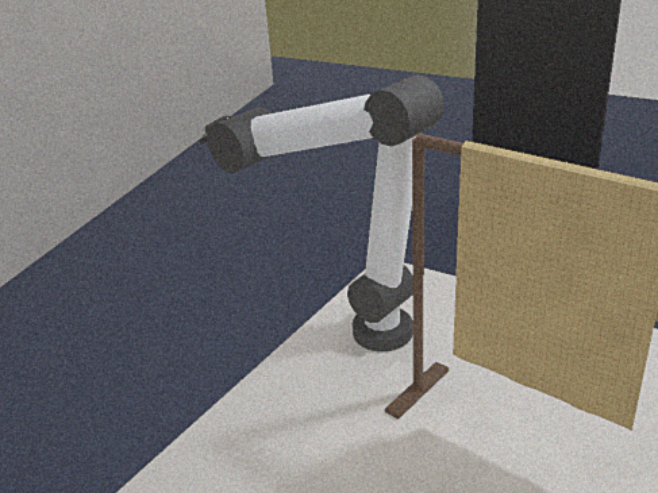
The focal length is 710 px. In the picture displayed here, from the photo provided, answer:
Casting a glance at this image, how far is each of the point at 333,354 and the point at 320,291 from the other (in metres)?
1.613

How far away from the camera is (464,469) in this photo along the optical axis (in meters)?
1.088

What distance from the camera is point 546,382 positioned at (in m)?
1.027

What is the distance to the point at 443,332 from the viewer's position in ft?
4.596

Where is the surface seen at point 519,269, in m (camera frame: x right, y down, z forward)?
(0.266, 0.032, 0.980)

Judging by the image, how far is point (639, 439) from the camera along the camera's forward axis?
44.02 inches

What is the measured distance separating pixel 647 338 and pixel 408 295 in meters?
0.530

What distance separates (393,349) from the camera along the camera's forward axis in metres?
1.355

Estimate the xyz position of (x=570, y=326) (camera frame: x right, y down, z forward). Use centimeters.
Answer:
(33.2, 10.9, 96.0)

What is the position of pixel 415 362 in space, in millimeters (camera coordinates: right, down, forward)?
(149, 200, 1211)

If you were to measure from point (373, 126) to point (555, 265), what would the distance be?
376mm

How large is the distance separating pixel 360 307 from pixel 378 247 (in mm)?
141

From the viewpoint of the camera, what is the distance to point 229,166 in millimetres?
1243

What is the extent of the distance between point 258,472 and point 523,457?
418 mm

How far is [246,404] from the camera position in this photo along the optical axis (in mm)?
1253

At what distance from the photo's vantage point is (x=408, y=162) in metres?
1.165

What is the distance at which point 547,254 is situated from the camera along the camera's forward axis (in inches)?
37.01

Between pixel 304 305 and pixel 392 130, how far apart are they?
1831 millimetres
